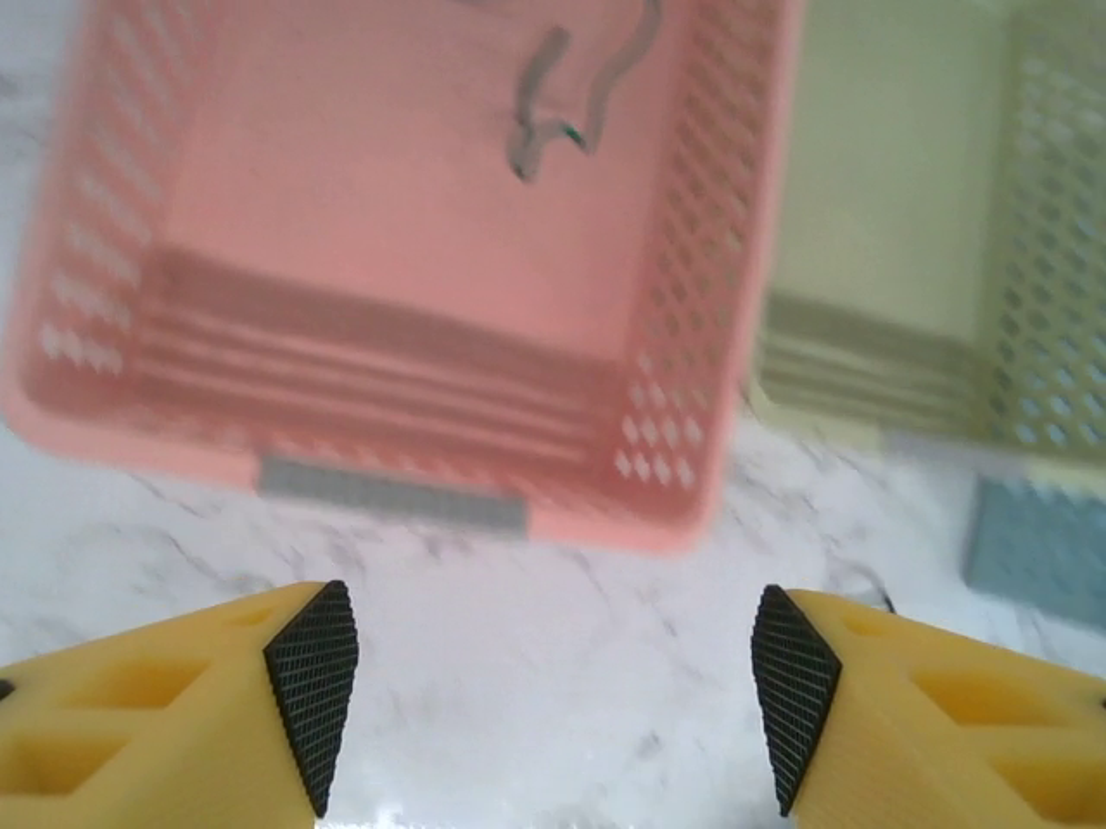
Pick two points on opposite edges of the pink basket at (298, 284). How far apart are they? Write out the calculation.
Actual span ≈ 21.6 cm
Edges: (42, 192), (764, 280)
Span in pixels = √((764 − 42)² + (280 − 192)²) = 727 px
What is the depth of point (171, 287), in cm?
24.9
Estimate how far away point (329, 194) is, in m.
0.27
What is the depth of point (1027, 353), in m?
0.35
